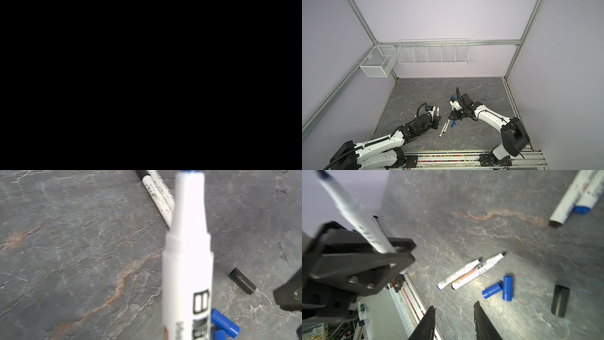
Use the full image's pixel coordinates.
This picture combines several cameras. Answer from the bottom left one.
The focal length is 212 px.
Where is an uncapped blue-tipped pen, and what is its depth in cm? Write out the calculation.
Pixel: (187, 269)
Endpoints: (162, 291), (211, 292)
Size in the image = sqrt((211 - 162)^2 + (292 - 291)^2) = 49 px
Physical size ≈ 1.3 cm
Distance from the camera = focal length * physical size / size in the image = 212 * 1.3 / 49 = 5.6 cm
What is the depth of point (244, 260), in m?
0.29
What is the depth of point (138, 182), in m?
0.30
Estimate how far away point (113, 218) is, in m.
0.26
